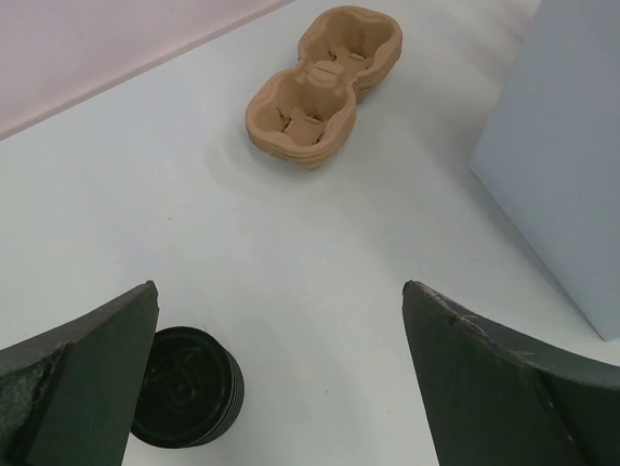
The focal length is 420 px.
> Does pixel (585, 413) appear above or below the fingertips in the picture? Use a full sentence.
In the picture, pixel (585, 413) is below the fingertips.
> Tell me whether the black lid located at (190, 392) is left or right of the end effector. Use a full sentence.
Relative to my fingers, the black lid located at (190, 392) is on my left.
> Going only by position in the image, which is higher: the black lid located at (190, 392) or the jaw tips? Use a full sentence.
In the image, the jaw tips appear higher than the black lid located at (190, 392).
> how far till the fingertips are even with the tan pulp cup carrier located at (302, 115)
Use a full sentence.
Projected onto the approach axis, the distance from the fingertips to the tan pulp cup carrier located at (302, 115) comes to 0.338 m.
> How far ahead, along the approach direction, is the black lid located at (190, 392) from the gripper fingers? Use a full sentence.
Measured along the approach axis, the fingertips are short of the black lid located at (190, 392) by 0.039 m.
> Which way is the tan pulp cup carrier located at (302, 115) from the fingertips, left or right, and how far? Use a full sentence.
In the left-right direction, the tan pulp cup carrier located at (302, 115) is displaced from the claw by 0.025 m to the right.
